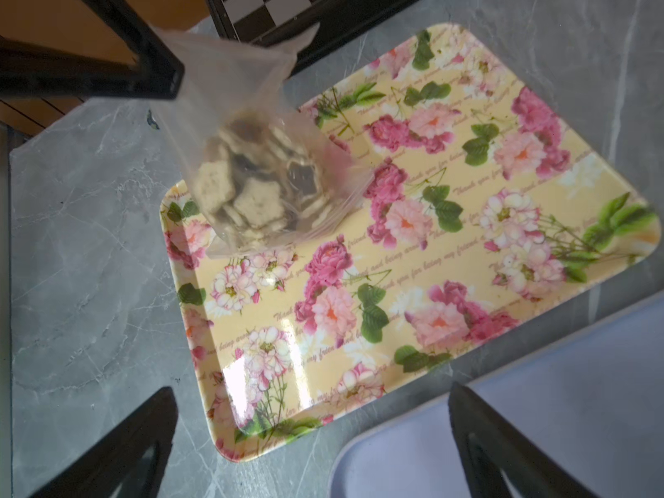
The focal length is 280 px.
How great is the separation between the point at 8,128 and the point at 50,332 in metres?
0.33

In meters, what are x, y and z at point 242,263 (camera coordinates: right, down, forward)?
(-0.073, 0.011, 0.222)

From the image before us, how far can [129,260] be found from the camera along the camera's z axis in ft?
0.82

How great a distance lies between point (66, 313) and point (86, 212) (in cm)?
9.8

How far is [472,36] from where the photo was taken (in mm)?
225

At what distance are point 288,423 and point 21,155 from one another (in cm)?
45.3

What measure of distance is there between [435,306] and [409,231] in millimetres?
51

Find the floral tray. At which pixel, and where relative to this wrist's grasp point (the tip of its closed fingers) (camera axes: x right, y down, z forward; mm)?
(441, 258), offset (80, -43, 100)

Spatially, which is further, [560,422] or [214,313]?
[214,313]

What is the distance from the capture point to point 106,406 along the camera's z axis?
8.51 inches

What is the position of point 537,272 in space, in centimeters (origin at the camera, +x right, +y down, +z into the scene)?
(12.8, 1.4, 18.4)

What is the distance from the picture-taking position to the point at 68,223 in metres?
0.28

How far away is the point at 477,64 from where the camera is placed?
0.741 ft

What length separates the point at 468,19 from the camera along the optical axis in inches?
9.87

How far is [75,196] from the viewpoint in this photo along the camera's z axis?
288 millimetres

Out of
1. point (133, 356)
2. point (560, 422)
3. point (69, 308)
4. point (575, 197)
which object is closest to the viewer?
point (560, 422)

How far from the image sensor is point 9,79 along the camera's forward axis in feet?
0.26

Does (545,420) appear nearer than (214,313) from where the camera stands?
Yes
